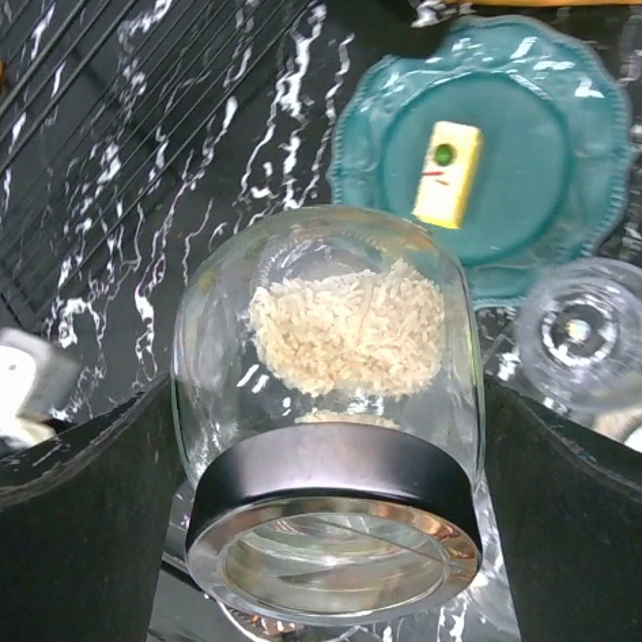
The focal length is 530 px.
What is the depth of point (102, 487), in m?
0.092
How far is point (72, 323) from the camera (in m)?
0.512
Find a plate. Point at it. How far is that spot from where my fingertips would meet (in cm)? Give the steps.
Where the fingertips would meet: pixel (335, 391), depth ≈ 14.9 cm
Plate: pixel (506, 76), depth ≈ 37.4 cm
Ahead = object depth - fingertip depth = 37.4 - 14.9 = 22.5 cm
Right of the fingertips ≈ 11.8 cm
Down from the fingertips ≈ -19.2 cm
Straight-line distance = sqrt(ahead^2 + right^2 + down^2) = sqrt(22.5^2 + 11.8^2 + (-19.2)^2) = 31.8 cm
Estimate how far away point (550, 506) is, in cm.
9.8
